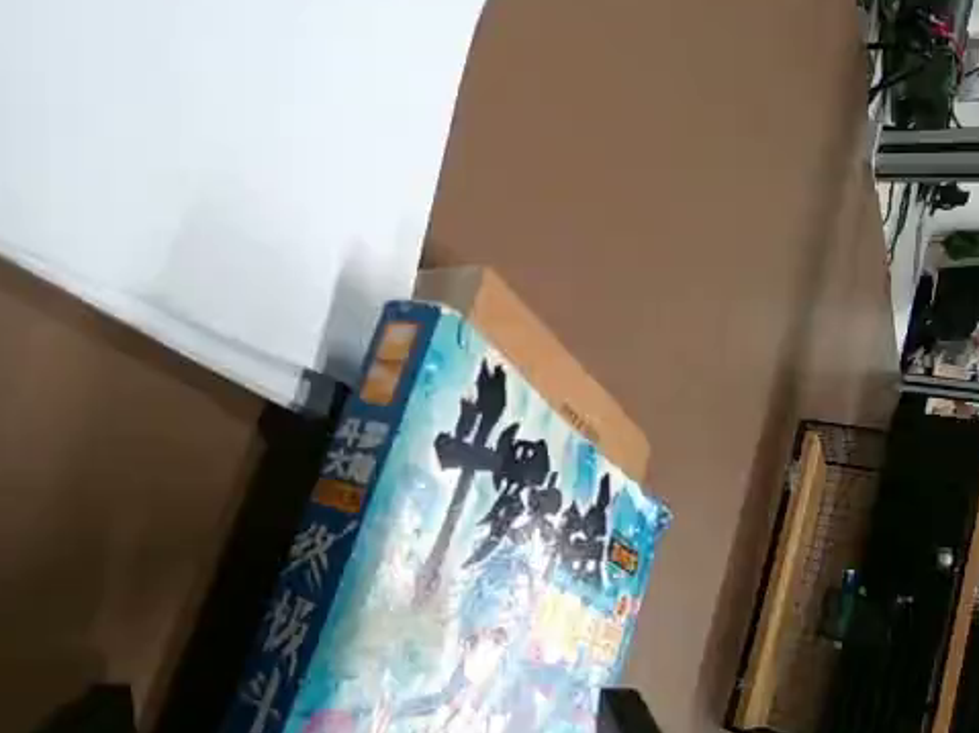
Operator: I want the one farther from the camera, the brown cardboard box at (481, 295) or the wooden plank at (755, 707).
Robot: wooden plank
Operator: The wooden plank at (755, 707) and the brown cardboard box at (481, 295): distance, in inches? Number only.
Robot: 26.9
